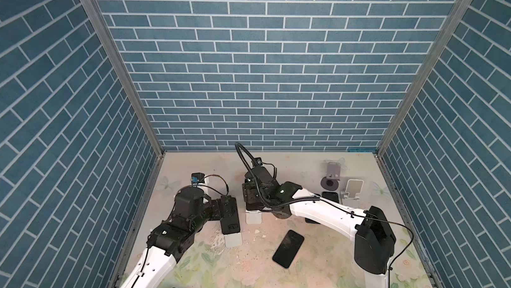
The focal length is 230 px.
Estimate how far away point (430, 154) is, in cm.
91.4
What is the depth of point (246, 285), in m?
0.818
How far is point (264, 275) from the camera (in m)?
0.841
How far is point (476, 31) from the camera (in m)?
0.728
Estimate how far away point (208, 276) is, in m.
0.839
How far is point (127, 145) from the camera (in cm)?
98.2
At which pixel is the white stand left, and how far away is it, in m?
(234, 240), 0.918 m
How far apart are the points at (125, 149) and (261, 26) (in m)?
0.722
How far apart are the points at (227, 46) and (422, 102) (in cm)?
82.8
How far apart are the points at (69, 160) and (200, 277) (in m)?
0.562
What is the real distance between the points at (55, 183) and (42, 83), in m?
0.261
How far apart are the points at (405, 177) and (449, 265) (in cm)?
40.0
